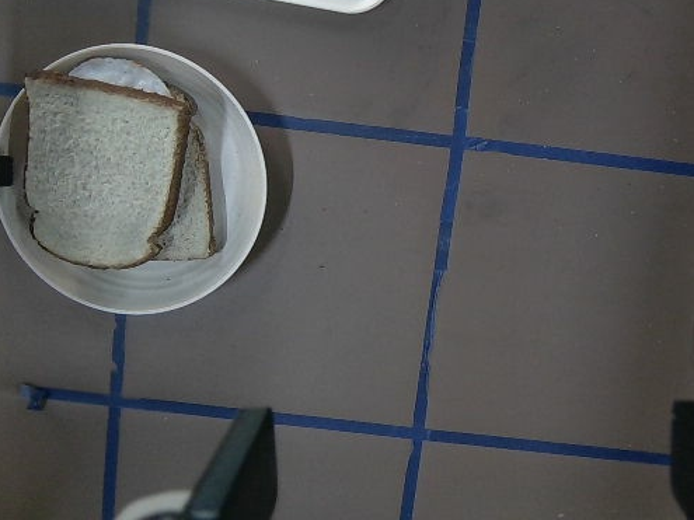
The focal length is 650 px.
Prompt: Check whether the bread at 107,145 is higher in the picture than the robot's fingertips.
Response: yes

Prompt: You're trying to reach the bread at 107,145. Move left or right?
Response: left

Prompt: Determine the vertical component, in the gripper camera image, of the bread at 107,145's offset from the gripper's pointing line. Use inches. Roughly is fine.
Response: 2 up

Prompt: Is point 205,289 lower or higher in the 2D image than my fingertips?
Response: higher

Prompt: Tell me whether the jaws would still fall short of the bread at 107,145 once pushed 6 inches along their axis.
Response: yes

